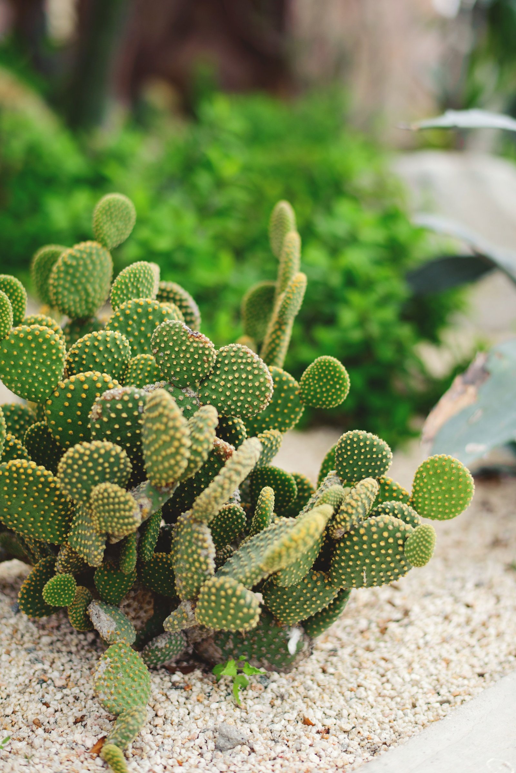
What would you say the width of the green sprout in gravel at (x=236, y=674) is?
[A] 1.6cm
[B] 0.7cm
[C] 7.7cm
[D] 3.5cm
D
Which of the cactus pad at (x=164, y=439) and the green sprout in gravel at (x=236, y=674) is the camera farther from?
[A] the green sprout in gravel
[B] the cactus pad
A
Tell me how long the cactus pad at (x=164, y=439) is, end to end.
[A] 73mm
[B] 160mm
A
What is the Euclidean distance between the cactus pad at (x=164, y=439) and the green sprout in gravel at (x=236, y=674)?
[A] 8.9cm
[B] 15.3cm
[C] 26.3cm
C
